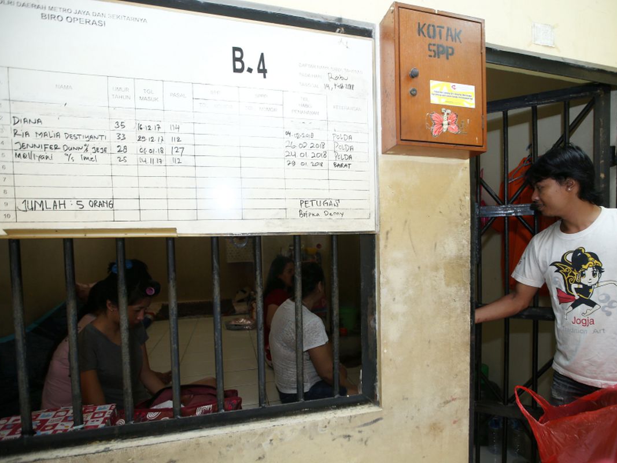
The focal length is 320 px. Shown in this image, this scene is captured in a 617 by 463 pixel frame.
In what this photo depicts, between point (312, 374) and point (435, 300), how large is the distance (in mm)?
1350

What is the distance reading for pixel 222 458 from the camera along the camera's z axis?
109 cm

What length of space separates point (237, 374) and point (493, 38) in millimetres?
3546

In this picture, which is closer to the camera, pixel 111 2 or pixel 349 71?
pixel 111 2

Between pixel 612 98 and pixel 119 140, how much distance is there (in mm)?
2479

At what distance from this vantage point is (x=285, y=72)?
114 cm

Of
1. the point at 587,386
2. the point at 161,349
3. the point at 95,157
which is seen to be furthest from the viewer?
the point at 161,349

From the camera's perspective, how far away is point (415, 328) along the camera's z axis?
1.30m

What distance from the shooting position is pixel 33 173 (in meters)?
0.93

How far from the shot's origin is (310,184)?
118 cm

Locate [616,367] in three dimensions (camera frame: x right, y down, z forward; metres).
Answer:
(1.38, 0.61, 1.47)

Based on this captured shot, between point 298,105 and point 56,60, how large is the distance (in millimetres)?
769

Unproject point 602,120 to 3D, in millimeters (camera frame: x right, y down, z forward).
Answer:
(1647, -625, 1841)

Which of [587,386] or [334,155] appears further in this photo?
[587,386]

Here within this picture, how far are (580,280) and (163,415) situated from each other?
200 centimetres

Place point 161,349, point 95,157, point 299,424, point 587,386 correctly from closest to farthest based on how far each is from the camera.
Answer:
point 95,157 < point 299,424 < point 587,386 < point 161,349

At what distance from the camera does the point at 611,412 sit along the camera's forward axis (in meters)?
1.21

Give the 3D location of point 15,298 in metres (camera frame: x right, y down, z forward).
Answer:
(-0.92, 0.21, 0.96)

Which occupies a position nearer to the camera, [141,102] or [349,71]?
[141,102]

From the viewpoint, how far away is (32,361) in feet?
9.42

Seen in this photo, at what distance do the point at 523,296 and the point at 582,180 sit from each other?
2.06 feet

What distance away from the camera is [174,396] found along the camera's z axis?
1.09 meters

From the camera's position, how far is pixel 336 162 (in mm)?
1214
